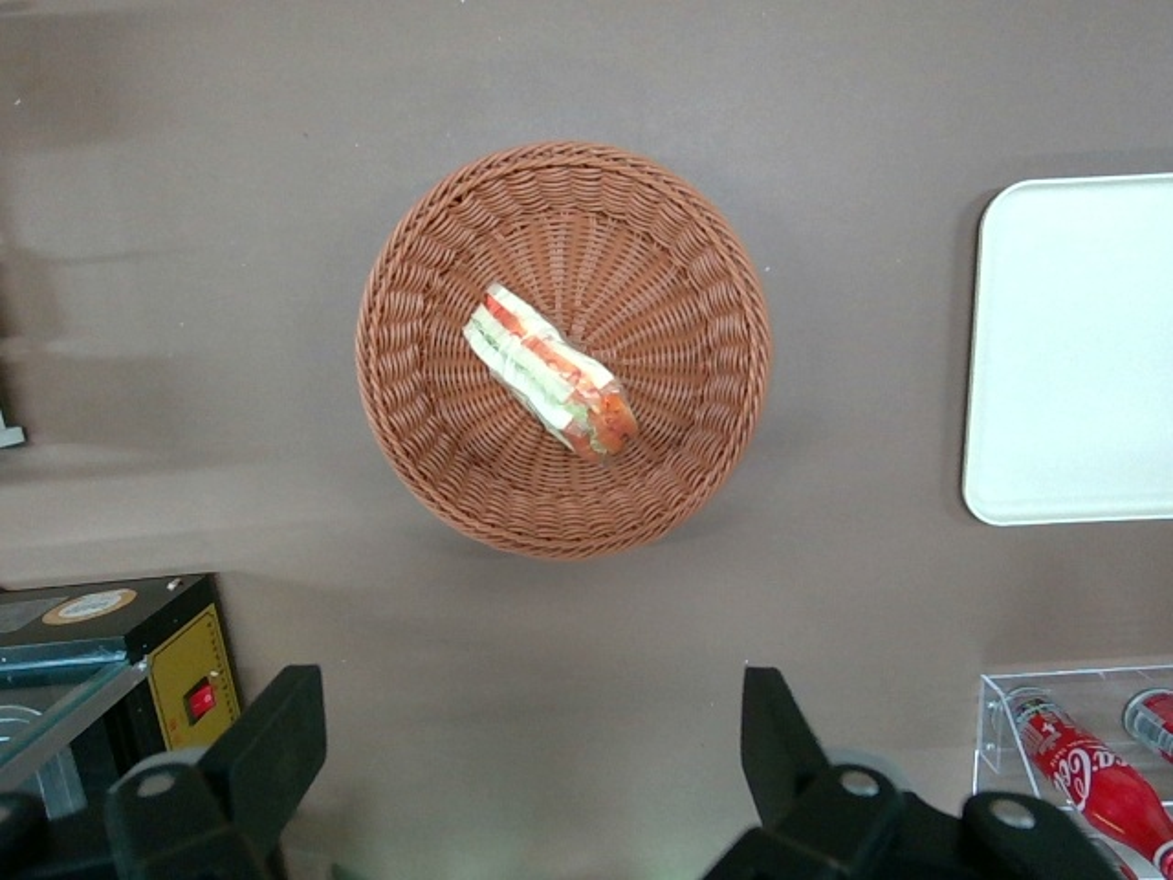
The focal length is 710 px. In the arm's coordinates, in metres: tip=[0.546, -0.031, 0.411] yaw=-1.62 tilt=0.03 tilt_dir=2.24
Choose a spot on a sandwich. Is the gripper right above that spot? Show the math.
Sandwich: at (545, 367)
Going straight down, the gripper lands at: (580, 449)
Gap right in the image ≈ -0.022 m
Gap up in the image ≈ 0.050 m
Image right, in the arm's axes = (cos(yaw), sin(yaw)) = (cos(-1.62), sin(-1.62)) = (-0.049, -0.999)
Image up, in the arm's axes = (-sin(yaw), cos(yaw)) = (0.999, -0.049)
Move = gap right × image right + gap up × image up = -0.022 × (-0.049, -0.999) + 0.050 × (0.999, -0.049) = (0.051, 0.020) m
Goal = tip + move = (0.546, -0.031) + (0.051, 0.020) = (0.597, -0.011) m
Distance to move = √(0.051² + 0.020²) = 0.055 m
Lined up (within 0.02 m)? 0.055 ≥ 0.02, so no
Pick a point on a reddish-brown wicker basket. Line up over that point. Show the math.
Reddish-brown wicker basket: at (424, 422)
Going straight down, the gripper lands at: (580, 449)
Gap right in the image ≈ -0.122 m
Gap up in the image ≈ 0.003 m
Image right, in the arm's axes = (cos(yaw), sin(yaw)) = (cos(-1.62), sin(-1.62)) = (-0.049, -0.999)
Image up, in the arm's axes = (-sin(yaw), cos(yaw)) = (0.999, -0.049)
Move = gap right × image right + gap up × image up = -0.122 × (-0.049, -0.999) + 0.003 × (0.999, -0.049) = (0.009, 0.122) m
Goal = tip + move = (0.546, -0.031) + (0.009, 0.122) = (0.555, 0.091) m
Distance to move = √(0.009² + 0.122²) = 0.122 m
Lined up already (within 0.02 m)? 0.122 ≥ 0.02, so no
